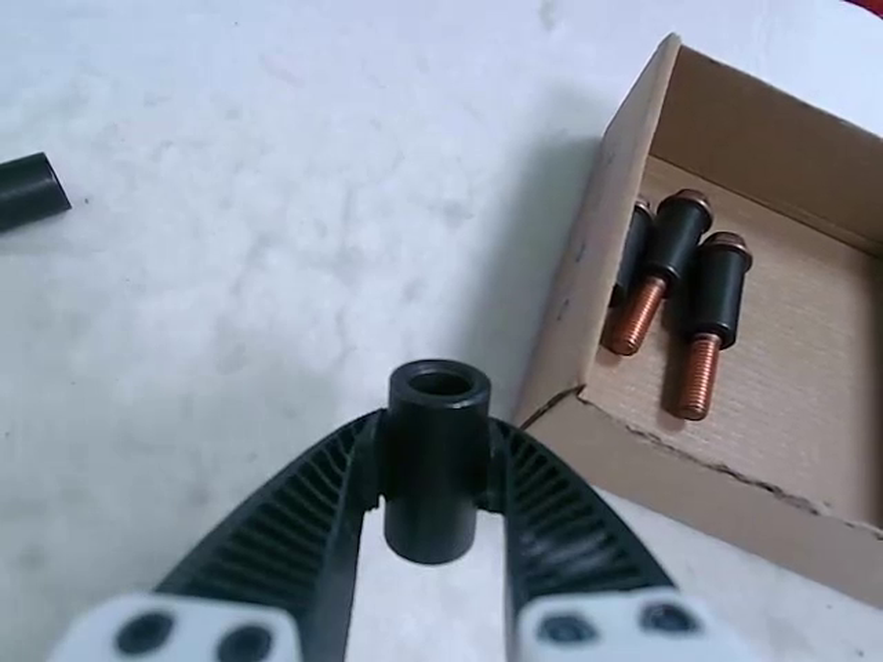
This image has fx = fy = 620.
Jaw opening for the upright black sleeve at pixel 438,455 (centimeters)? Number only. 2.2
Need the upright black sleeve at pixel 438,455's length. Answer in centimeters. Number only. 4.2
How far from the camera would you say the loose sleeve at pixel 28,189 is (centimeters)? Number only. 17.9
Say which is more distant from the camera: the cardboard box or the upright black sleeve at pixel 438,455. cardboard box
